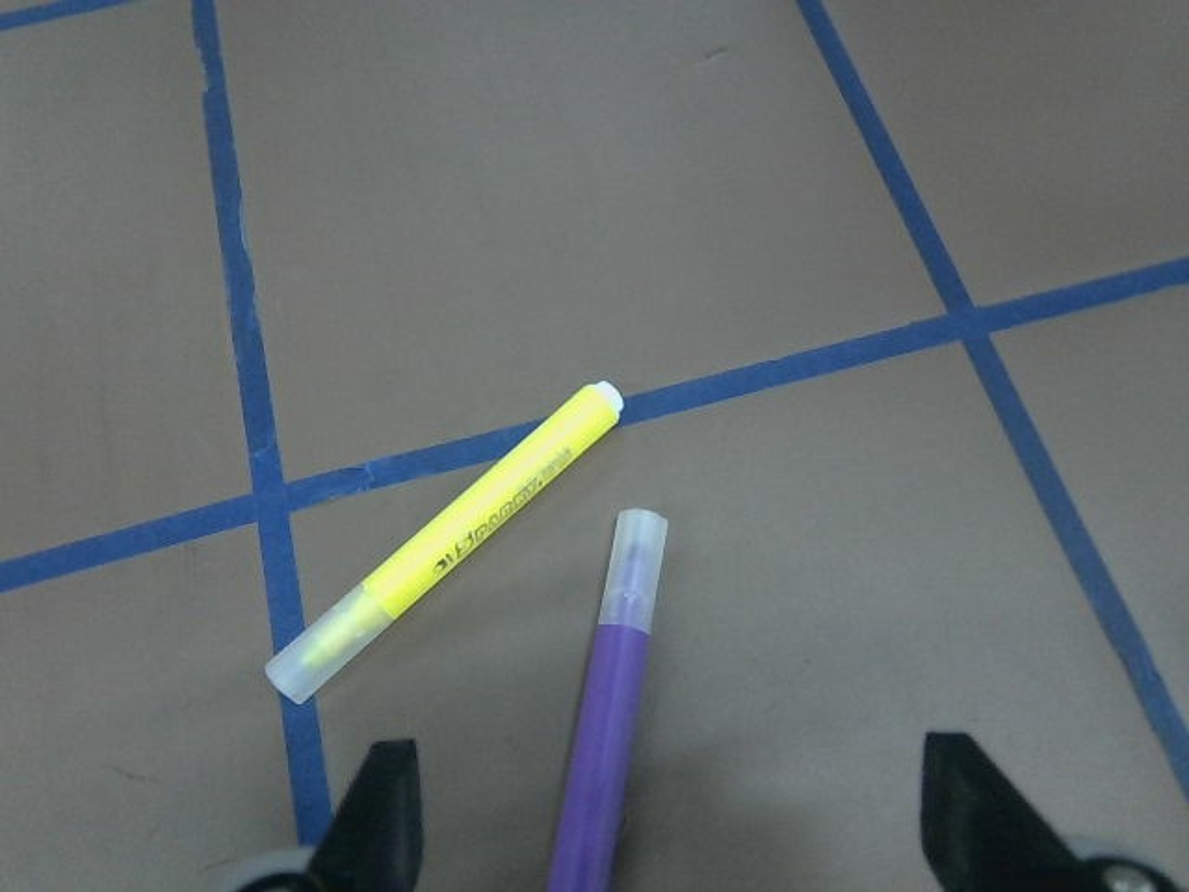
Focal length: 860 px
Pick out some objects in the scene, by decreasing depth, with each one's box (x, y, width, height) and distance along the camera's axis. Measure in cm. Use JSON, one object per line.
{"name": "yellow marker", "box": [266, 381, 356, 321], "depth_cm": 24.5}
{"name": "purple marker", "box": [548, 509, 119, 383], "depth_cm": 22.5}

